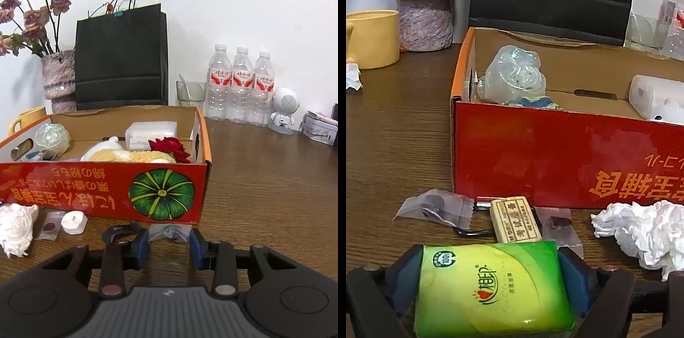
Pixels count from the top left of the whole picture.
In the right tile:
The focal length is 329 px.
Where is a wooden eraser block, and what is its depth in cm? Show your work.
Position in the image: (514, 224)
Edges: (492, 223), (534, 218)
Size in the image = √((534 − 492)² + (223 − 218)²) = 42 px
True size ≈ 2.4 cm
Distance = focal length × true size / size in the image = 329 × 2.4 / 42 = 18.8 cm
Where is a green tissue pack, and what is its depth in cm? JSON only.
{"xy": [491, 290], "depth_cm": 12.4}
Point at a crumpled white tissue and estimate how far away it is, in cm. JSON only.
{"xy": [656, 235], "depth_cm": 15.6}
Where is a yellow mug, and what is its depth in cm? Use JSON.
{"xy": [364, 39], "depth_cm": 40.0}
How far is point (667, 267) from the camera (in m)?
0.149
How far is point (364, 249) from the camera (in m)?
0.172
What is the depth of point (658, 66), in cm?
37.3
